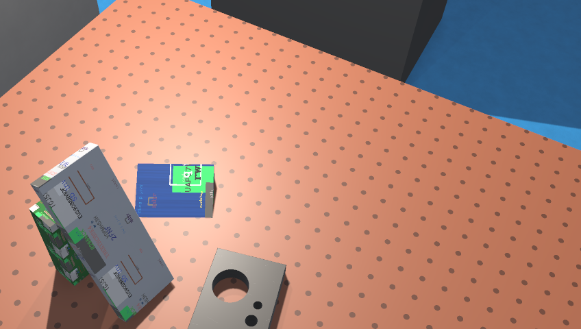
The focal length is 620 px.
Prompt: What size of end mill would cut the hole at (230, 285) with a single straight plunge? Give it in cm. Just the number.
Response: 5

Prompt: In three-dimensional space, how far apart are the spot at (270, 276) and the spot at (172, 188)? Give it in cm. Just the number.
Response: 21

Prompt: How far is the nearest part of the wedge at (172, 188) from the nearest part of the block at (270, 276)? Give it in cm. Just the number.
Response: 7

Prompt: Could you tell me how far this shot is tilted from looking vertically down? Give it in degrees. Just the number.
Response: 39

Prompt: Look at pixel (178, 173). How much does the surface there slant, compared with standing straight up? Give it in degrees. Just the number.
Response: 66

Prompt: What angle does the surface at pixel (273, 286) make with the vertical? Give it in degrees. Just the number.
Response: 90

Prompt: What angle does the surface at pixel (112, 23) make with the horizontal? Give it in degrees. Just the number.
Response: 0

